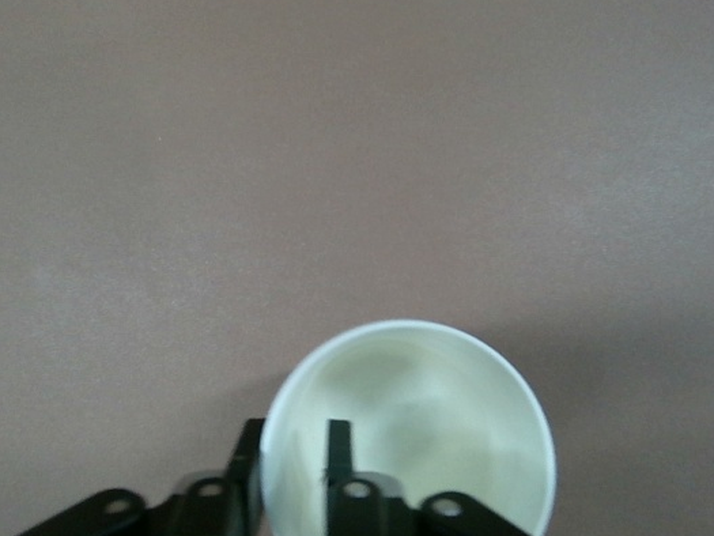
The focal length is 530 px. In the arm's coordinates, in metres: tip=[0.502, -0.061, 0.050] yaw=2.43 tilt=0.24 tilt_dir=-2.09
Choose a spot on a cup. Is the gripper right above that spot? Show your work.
Cup: at (444, 415)
Going straight down, the gripper lands at: (296, 470)
Gap right in the image ≈ 0.052 m
Gap up in the image ≈ 0.012 m
Image right, in the arm's axes = (cos(yaw), sin(yaw)) = (cos(2.43), sin(2.43)) = (-0.757, 0.653)
Image up, in the arm's axes = (-sin(yaw), cos(yaw)) = (-0.653, -0.757)
Move = gap right × image right + gap up × image up = 0.052 × (-0.757, 0.653) + 0.012 × (-0.653, -0.757) = (-0.047, 0.025) m
New position = tip + move = (0.502, -0.061) + (-0.047, 0.025) = (0.455, -0.036) m
Length of the move = √((-0.047)² + 0.025²) = 0.053 m
Lined up (within 0.02 m)? 0.053 ≥ 0.02, so no
